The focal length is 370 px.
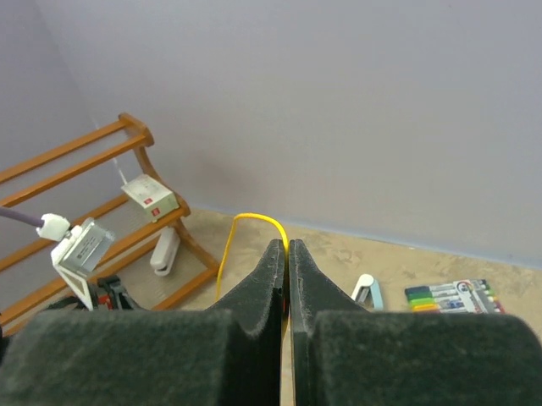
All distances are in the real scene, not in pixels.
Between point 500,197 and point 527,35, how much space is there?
252mm

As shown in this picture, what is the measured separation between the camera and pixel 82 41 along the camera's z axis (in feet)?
2.43

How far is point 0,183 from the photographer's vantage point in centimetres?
57.2

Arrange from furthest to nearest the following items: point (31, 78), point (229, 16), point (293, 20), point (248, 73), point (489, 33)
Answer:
point (31, 78) > point (248, 73) > point (229, 16) > point (293, 20) > point (489, 33)

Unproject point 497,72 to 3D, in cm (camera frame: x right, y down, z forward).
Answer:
(30.0, -17.4, 47.1)

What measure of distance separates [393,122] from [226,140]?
332 mm

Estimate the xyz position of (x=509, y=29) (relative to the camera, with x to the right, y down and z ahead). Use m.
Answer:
(0.294, -0.215, 0.437)

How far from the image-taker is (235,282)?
720mm

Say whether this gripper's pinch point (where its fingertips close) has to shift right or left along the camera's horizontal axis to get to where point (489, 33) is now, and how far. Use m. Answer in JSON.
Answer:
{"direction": "right", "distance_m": 0.269}

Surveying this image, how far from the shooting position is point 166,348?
0.107 ft

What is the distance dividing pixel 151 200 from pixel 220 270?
0.18 meters

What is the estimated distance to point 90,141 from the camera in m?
0.63

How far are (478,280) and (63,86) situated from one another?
92.2 cm

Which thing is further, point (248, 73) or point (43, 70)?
point (43, 70)

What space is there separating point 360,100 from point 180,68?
334 millimetres

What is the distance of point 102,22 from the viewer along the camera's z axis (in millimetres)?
692

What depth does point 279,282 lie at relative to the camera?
0.323 ft

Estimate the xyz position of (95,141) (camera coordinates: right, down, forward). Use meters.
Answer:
(-0.298, -0.104, 0.641)

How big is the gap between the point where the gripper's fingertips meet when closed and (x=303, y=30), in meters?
0.48

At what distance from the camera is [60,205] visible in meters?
0.73

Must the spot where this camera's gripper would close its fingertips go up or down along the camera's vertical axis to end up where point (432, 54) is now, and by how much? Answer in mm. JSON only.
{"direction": "up", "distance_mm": 221}

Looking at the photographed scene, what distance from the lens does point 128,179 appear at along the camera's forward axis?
0.82 metres

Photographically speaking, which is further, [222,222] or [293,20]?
[222,222]

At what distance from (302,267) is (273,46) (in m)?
0.54

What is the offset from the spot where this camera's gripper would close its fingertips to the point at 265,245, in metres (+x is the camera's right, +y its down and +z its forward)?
(-0.017, 0.073, 0.634)

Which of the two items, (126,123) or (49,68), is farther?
(49,68)

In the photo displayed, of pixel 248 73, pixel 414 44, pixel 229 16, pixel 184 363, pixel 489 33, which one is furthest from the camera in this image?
pixel 248 73
